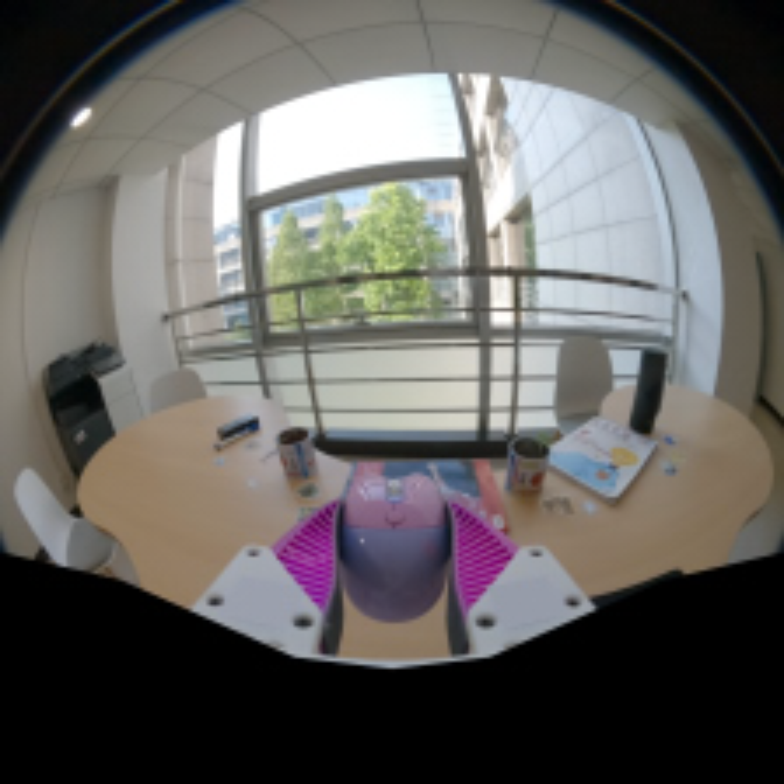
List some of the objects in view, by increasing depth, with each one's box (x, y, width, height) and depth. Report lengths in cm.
1. colorful mug: [504, 438, 46, 56], 45.3 cm
2. white illustrated book: [550, 416, 108, 88], 51.5 cm
3. colorful mug: [276, 427, 39, 53], 55.5 cm
4. black cylindrical bottle: [630, 350, 38, 84], 55.7 cm
5. white chair: [556, 336, 56, 98], 125.2 cm
6. white chair: [150, 368, 56, 45], 135.2 cm
7. metal railing: [164, 270, 522, 168], 203.6 cm

